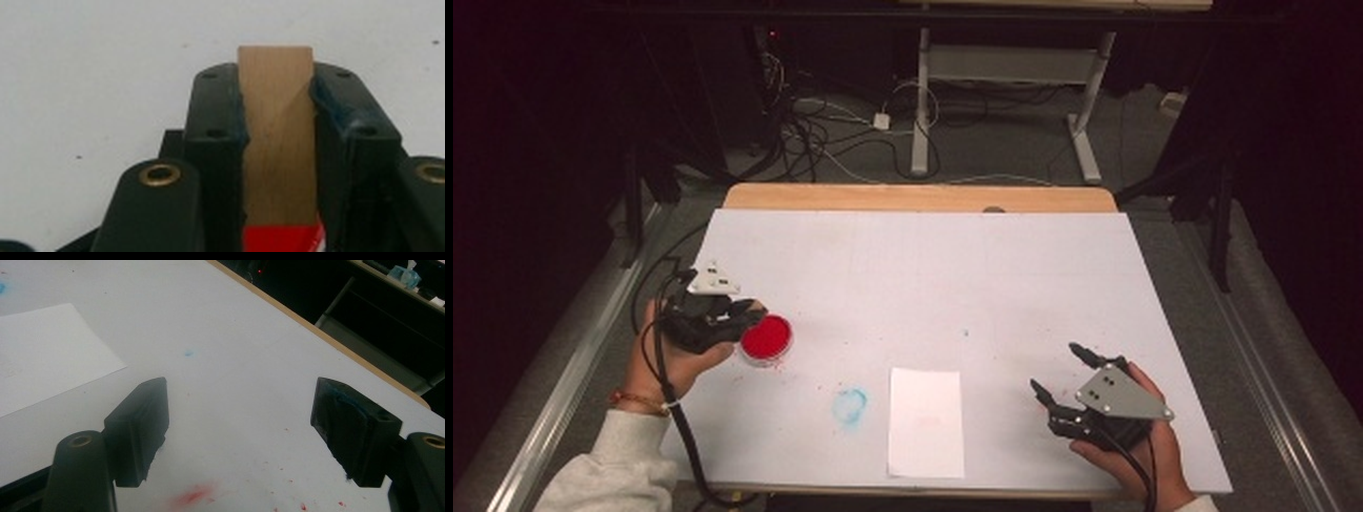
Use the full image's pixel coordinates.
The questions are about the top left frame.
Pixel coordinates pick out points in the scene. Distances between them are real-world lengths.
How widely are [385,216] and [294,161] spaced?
2.4 centimetres

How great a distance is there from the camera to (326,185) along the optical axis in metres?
0.094

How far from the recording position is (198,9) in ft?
0.821

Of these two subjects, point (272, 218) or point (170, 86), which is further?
point (170, 86)

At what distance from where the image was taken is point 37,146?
0.771 ft

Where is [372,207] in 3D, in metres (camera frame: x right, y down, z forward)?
(0.027, 0.015, 0.084)

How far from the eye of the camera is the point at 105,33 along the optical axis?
25.4cm

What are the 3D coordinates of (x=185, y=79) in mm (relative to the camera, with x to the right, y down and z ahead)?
(-18, -23, 236)

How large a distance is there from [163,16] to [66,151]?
8.5cm

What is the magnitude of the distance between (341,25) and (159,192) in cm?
18.4

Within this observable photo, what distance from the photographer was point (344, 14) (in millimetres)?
235

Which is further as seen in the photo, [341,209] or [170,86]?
[170,86]

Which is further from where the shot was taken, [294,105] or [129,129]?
[129,129]

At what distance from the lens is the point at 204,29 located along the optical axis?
0.245 m

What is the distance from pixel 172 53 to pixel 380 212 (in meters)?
0.176

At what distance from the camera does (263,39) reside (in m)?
0.237

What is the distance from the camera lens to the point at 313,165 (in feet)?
0.331
